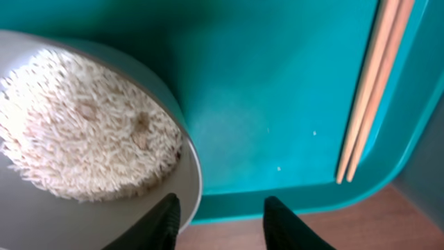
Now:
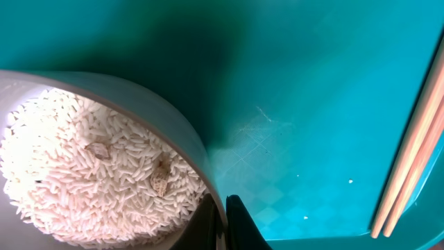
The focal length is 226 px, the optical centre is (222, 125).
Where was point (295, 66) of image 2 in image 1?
[253, 29]
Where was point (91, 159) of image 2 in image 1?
[80, 120]
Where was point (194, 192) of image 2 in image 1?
[172, 147]
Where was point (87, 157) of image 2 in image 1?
[77, 118]
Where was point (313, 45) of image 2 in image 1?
[267, 9]
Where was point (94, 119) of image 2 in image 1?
[80, 84]
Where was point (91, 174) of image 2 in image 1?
[81, 133]
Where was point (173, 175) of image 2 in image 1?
[152, 132]
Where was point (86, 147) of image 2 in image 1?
[76, 109]
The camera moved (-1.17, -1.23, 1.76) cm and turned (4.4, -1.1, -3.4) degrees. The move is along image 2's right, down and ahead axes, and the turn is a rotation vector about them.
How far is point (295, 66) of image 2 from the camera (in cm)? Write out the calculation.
Same point in image 1: (253, 29)
Lens distortion: small
Corrected for the turn = (253, 29) rotated by (-4.4, 1.1, 3.4) degrees = (261, 51)
Parallax in x = 261 - 295 = -34 px
Pixels from centre = 261 - 222 = 39 px
Depth = (focal length * move right - pixels from centre * move ahead) / parallax = (226 * (-1.17) - 39 * 1.76) / (-34) = (-264.42 - 68.64) / (-34) = -333.06 / (-34) = 9.8 cm
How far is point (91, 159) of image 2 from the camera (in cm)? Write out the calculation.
Same point in image 1: (80, 120)
Lens distortion: small
Corrected for the turn = (80, 120) rotated by (-4.4, 1.1, 3.4) degrees = (86, 129)
Parallax in y = 129 - 159 = -30 px
Pixels from centre = 129 - 125 = 4 px
Depth = (focal length * move down - pixels from centre * move ahead) / parallax = (226 * (-1.23) - 4 * 1.76) / (-30) = (-277.98 - 7.04) / (-30) = -285.02 / (-30) = 9.5 cm
